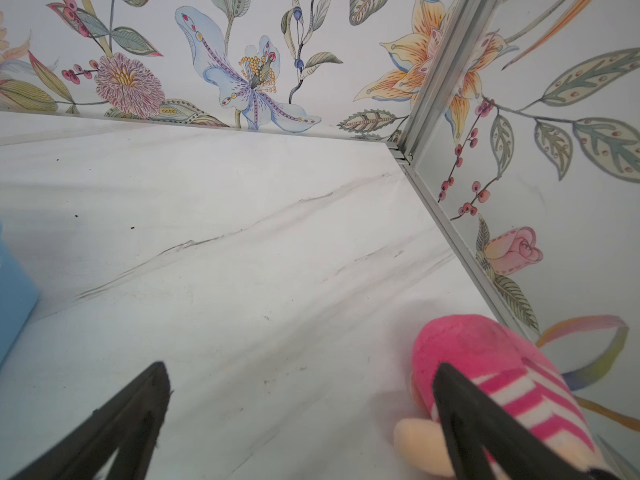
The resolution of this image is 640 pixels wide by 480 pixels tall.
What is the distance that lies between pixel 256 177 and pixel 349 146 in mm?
177

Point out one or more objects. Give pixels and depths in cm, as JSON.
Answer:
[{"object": "plush", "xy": [507, 365], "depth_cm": 16.3}]

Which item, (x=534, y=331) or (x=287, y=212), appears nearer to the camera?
(x=287, y=212)

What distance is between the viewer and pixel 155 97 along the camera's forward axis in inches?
14.93

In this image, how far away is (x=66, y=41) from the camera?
0.31 meters

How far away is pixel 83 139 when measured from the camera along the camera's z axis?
310 millimetres

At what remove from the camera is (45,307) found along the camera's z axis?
18.4 cm

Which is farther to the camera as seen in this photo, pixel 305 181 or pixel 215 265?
pixel 305 181

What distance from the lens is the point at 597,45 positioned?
10.41 inches

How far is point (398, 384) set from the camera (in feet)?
0.69

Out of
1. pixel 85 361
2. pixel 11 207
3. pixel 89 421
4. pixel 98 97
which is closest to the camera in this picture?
pixel 89 421

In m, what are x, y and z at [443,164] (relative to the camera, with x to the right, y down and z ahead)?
(0.200, -0.118, 0.454)

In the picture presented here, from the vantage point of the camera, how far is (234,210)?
28.9 centimetres

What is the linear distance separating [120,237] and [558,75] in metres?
0.47

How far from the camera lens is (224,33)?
0.34 m

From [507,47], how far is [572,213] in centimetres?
21.0

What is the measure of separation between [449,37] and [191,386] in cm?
50.9

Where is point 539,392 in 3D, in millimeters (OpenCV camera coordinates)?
(115, 75, 156)
